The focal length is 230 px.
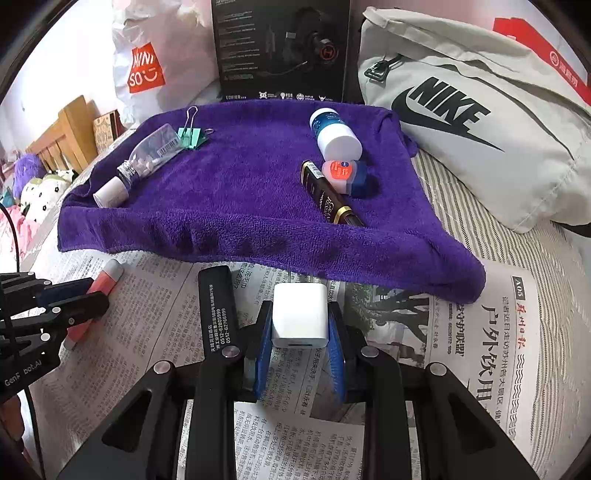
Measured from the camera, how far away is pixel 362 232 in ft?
0.36

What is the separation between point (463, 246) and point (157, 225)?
0.18 m

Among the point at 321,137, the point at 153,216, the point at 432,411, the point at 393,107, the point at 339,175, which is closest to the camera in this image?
the point at 432,411

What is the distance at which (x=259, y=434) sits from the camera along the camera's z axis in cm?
8.5

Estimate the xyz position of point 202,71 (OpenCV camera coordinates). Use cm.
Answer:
(-16.3, -30.0, 26.2)

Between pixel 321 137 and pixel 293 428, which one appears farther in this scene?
pixel 321 137

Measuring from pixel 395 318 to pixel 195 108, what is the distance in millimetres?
289

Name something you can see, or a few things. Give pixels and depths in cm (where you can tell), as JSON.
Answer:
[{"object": "black stick", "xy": [218, 314], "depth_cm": 11.4}, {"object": "white charger cube", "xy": [300, 314], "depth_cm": 10.4}, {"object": "wooden headboard", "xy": [70, 133]}, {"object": "small pink jar", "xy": [342, 173], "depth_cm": 16.2}]

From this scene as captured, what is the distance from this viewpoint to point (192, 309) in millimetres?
125

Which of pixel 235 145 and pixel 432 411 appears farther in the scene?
pixel 235 145

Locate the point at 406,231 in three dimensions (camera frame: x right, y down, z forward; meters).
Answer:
(0.058, -0.011, 0.115)

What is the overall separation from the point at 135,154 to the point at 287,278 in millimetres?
211

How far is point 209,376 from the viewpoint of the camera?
0.199ft

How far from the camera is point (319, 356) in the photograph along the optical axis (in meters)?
0.11

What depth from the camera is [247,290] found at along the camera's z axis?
0.439 ft

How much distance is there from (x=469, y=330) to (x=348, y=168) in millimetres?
147

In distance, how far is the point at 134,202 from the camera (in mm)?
178

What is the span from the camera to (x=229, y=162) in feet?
0.67
